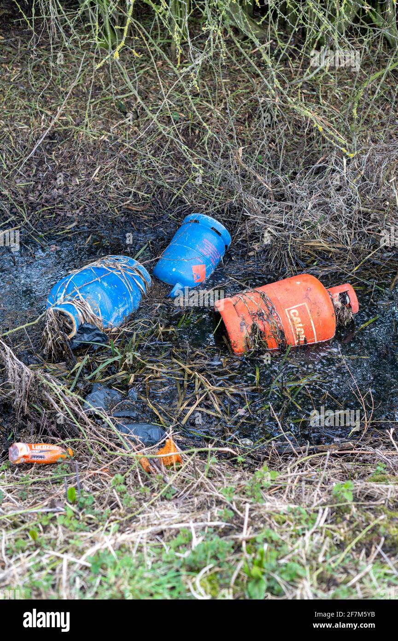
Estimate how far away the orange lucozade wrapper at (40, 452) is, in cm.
238.5
